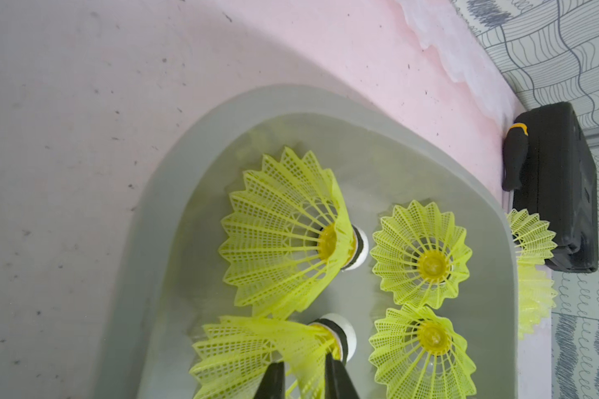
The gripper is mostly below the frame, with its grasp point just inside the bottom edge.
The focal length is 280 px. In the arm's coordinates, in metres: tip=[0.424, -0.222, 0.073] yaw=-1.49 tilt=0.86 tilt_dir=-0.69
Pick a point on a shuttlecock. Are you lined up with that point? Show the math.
Shuttlecock: pixel (422, 253)
Where the gripper would land if it went straight down: (305, 378)
Offset right in the image ≈ 0.121 m
Offset up in the image ≈ 0.039 m
Image right, in the arm's axes = (cos(yaw), sin(yaw)) = (cos(-1.49), sin(-1.49)) = (0.081, -0.997)
Image up, in the arm's axes = (-sin(yaw), cos(yaw)) = (0.997, 0.081)
Move = offset right × image right + offset up × image up = 0.121 × (0.081, -0.997) + 0.039 × (0.997, 0.081) = (0.049, -0.117) m
Goal = tip + move = (0.424, -0.222) + (0.049, -0.117) = (0.473, -0.339) m
Distance to move = √(0.049² + (-0.117)²) = 0.127 m
Lined up (within 0.02 m)? 0.127 ≥ 0.02, so no
